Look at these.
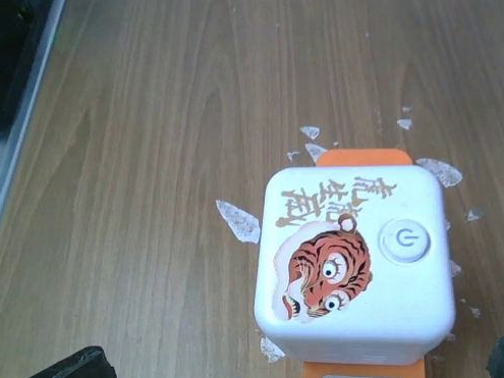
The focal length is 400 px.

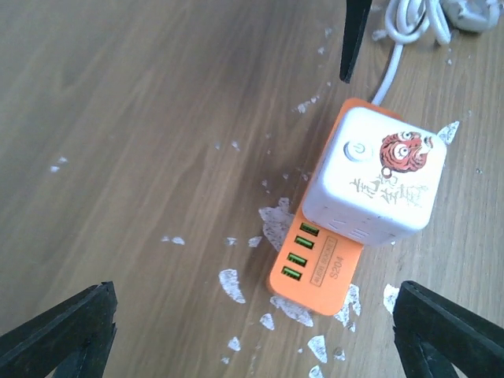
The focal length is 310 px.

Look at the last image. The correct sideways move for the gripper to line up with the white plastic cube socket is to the right.
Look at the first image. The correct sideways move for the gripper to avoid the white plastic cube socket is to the left.
